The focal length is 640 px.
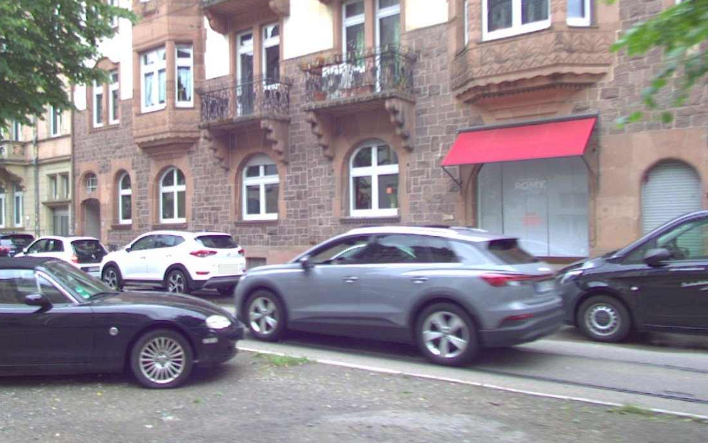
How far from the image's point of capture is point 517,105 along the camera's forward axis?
14.9 m

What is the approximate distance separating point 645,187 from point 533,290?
792 cm

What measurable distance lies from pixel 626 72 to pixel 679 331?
6.48 metres

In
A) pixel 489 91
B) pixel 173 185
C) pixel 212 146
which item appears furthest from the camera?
pixel 173 185

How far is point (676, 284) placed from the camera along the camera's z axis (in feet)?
29.4

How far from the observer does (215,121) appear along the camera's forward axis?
18.6 m

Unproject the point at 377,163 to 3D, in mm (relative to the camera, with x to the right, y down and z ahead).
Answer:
(670, -1799, 20741)

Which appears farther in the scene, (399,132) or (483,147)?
(399,132)

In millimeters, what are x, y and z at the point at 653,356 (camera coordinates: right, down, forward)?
(3502, 1567, 8191)

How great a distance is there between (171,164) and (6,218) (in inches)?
445

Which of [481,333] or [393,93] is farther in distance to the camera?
[393,93]

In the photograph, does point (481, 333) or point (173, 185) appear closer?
point (481, 333)

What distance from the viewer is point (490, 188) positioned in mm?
16053

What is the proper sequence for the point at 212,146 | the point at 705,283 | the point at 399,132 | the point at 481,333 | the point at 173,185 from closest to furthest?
the point at 481,333, the point at 705,283, the point at 399,132, the point at 212,146, the point at 173,185

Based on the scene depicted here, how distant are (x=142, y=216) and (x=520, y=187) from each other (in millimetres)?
13078

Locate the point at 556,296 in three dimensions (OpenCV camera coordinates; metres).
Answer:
(2.06, 0.75, 7.00)

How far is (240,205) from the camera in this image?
19635 mm

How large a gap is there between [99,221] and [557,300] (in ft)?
72.3

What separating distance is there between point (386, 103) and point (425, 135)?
1302 mm

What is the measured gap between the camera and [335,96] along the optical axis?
16995 mm

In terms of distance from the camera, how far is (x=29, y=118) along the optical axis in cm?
854

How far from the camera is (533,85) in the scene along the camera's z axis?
14.4 meters

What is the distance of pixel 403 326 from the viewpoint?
7.82 meters
